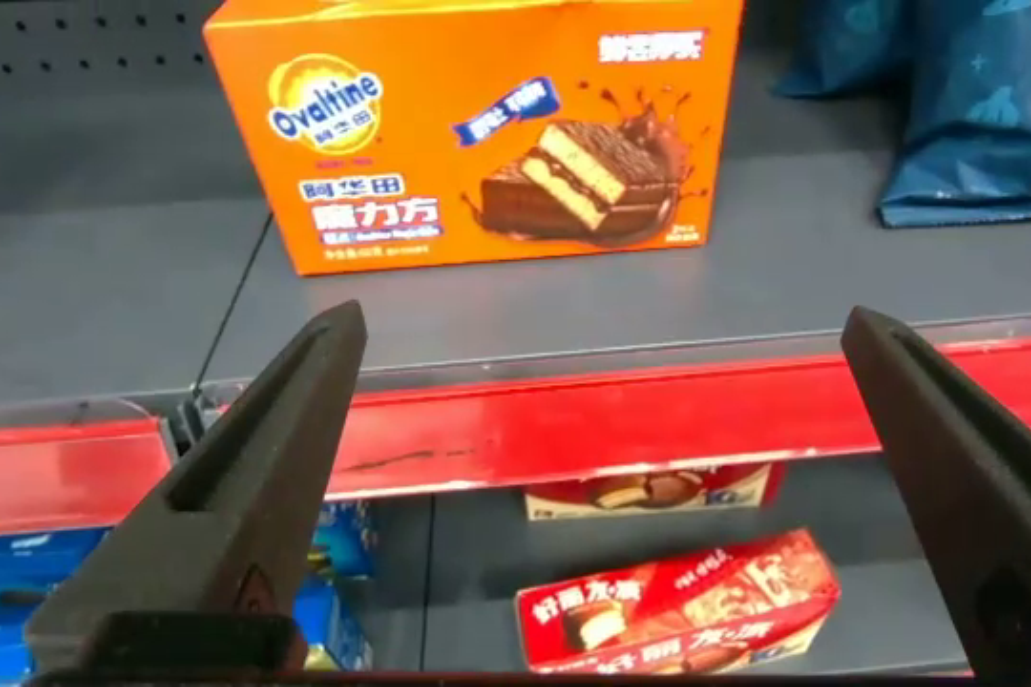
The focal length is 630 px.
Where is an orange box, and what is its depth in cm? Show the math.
Position in the image: (476, 130)
Edge pixels: (245, 137), (720, 137)
Span in pixels = 720 - 245 = 475 px
Physical span ~ 17.0 cm
Depth = focal length * physical span / span in pixels = 630 * 17.0 / 475 = 22.5 cm
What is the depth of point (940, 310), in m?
0.231
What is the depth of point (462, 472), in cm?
23.0
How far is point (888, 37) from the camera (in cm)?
33.4
